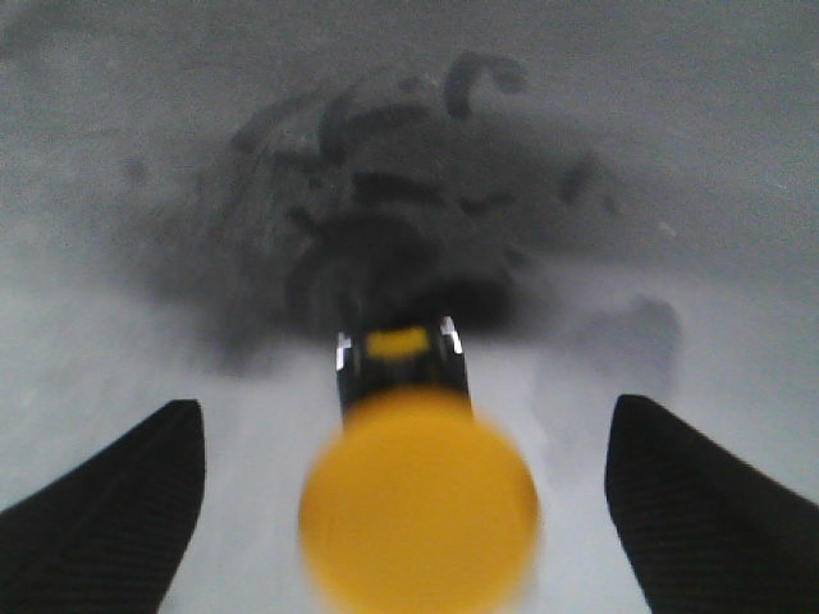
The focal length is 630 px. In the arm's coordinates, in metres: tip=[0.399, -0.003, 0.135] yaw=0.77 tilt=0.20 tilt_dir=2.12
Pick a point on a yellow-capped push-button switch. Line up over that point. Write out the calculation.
Yellow-capped push-button switch: pixel (420, 498)
Spot straight below the gripper: (407, 444)
Error right in the picture ≈ 0.001 m
Error up in the picture ≈ -0.002 m
Picture right, in the arm's axes = (cos(yaw), sin(yaw)) = (cos(0.77), sin(0.77)) = (0.718, 0.696)
Picture up, in the arm's axes = (-sin(yaw), cos(yaw)) = (-0.696, 0.718)
Move = error right × picture right + error up × picture up = 0.001 × (0.718, 0.696) + (-0.002) × (-0.696, 0.718) = (0.002, -0.001) m
Target = tip + move = (0.399, -0.003) + (0.002, -0.001) = (0.401, -0.004) m
Length of the move = √(0.002² + (-0.001)²) = 0.002 m
Lined up before the move (within 0.02 m)? 0.002 < 0.02, so yes
